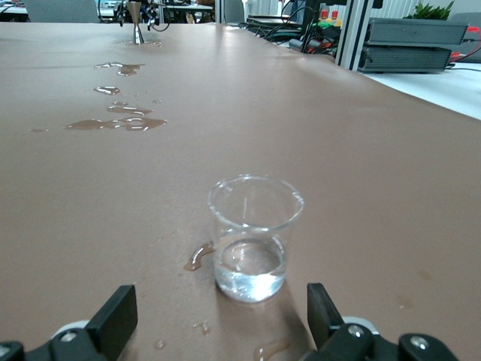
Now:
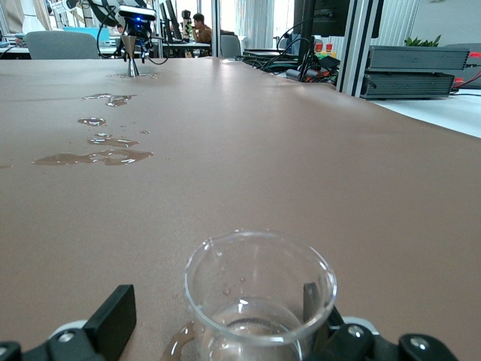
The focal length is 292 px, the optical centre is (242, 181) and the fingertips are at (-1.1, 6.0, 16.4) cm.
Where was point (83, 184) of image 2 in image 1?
[110, 146]
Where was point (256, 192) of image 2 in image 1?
[256, 155]
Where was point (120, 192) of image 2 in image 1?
[143, 153]
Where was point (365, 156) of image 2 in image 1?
[353, 128]
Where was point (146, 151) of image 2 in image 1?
[160, 119]
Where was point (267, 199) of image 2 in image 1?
[265, 161]
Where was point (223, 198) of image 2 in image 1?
[229, 159]
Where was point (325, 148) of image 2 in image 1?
[318, 119]
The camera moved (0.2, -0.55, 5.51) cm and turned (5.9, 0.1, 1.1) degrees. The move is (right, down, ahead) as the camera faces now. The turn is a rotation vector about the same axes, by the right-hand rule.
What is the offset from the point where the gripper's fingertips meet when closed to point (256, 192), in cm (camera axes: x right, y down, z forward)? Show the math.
In image 1: (256, 155)
Lens distortion: small
Corrected for the turn = (256, 155) rotated by (-5.9, -0.1, -1.1) degrees = (255, 185)
Disparity in y = 185 - 192 = -7 px, too small to triangulate
Depth ≈ 27.1 cm
Right of the camera = (x - centre x) * depth / focal length = (256 - 242) * 27.1 / 292 = 1.3 cm
Down from the camera = (y - centre y) * depth / focal length = (192 - 181) * 27.1 / 292 = 1.0 cm
Offset = (right, down, depth) - fingertips = (1.3, 1.0, 27.1) - (-1.1, 6.0, 16.4) = (2.4, -5.0, 10.7) cm
Would closing now pinch that exact spot? no
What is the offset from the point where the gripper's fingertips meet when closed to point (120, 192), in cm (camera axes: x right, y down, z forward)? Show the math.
In image 1: (143, 153)
Lens distortion: small
Corrected for the turn = (143, 153) rotated by (-5.9, -0.1, -1.1) degrees = (143, 185)
Disparity in x = 143 - 120 = 23 px
Pixels from centre = 143 - 242 = -99 px
Depth = (focal length * move right - pixels from centre * move ahead) / disparity = (292 * 0.2 - (-99) * 5.51) / 23 = (58.4 - (-545.49)) / 23 = 603.89 / 23 = 26.3 cm
Right of the camera = (x - centre x) * depth / focal length = (120 - 242) * 26.3 / 292 = -11.0 cm
Down from the camera = (y - centre y) * depth / focal length = (192 - 181) * 26.3 / 292 = 1.0 cm
Offset = (right, down, depth) - fingertips = (-11.0, 1.0, 26.3) - (-1.1, 6.0, 16.4) = (-9.9, -5.0, 9.9) cm
Would closing now pinch that exact spot? no
